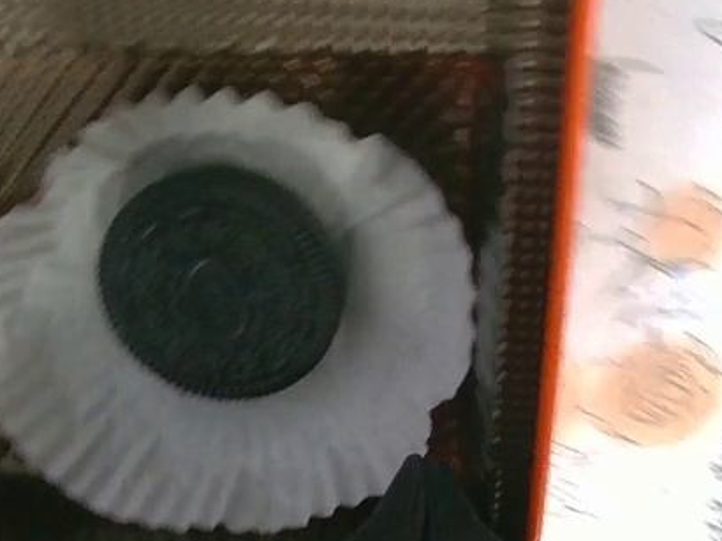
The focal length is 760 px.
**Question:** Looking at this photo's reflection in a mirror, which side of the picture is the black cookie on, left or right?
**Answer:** right

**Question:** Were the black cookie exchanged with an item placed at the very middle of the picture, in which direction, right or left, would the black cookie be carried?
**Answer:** right

